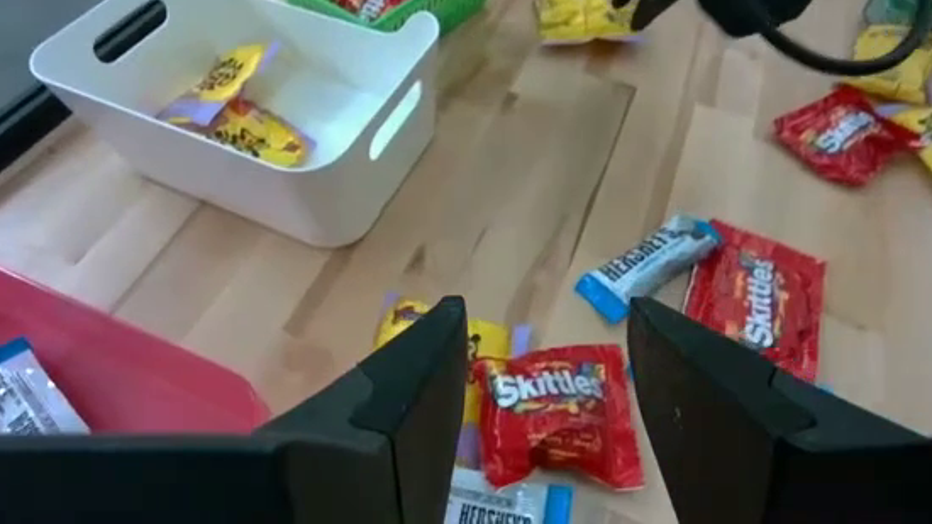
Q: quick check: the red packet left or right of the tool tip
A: right
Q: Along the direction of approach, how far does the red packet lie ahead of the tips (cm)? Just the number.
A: 11.3
